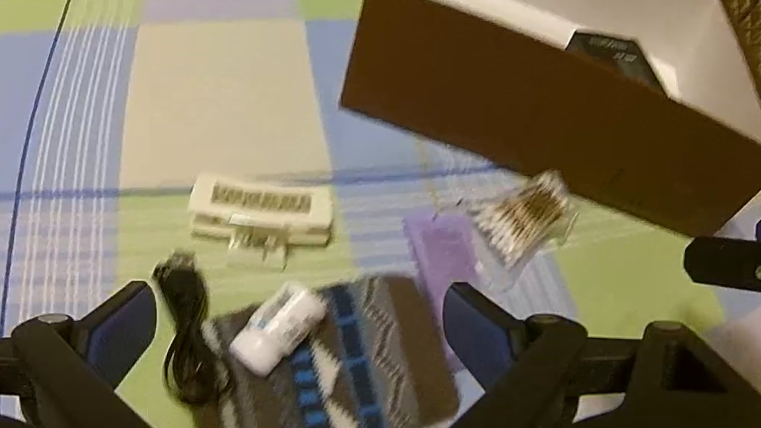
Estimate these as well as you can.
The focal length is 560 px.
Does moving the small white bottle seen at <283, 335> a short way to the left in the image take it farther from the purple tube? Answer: Yes
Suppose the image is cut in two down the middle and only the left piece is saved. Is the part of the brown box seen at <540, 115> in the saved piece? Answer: No
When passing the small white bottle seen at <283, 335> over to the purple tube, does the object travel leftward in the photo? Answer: No
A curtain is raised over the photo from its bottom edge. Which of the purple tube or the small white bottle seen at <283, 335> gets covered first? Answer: The small white bottle
